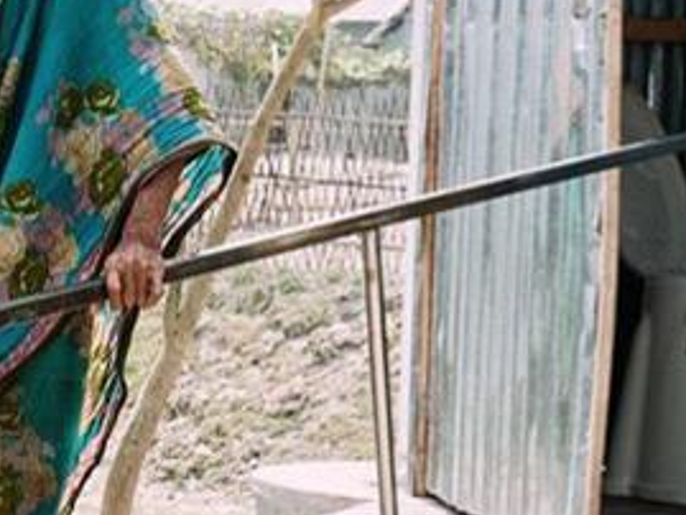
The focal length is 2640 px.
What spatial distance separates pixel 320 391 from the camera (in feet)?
46.6

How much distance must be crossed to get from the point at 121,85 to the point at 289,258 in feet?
36.7

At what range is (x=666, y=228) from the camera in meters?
6.61

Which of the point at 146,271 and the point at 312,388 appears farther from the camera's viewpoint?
the point at 312,388

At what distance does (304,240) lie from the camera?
4.15 metres

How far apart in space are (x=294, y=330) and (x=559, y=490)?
916cm

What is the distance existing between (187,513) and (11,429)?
928 cm

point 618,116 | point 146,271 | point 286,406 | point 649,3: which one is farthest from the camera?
point 286,406

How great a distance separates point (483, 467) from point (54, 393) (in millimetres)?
2140

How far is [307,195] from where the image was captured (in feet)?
53.0

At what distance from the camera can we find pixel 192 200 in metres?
4.12

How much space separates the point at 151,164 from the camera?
407cm

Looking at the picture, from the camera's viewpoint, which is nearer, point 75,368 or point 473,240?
point 75,368

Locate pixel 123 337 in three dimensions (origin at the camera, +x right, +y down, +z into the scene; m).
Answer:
(-0.34, 0.13, 4.21)

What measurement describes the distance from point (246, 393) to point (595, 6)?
9.07m

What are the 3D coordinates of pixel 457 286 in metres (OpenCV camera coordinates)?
(0.27, 0.07, 6.25)

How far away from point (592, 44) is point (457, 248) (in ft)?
2.54

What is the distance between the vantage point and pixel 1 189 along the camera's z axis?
417cm

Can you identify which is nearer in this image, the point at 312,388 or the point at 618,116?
the point at 618,116

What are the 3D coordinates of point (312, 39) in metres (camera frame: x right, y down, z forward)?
(-0.10, -0.75, 9.14)

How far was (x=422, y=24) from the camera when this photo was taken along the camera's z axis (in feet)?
20.7

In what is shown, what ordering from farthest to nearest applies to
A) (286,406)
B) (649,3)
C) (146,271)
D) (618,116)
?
(286,406)
(649,3)
(618,116)
(146,271)

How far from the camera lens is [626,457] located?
659 centimetres
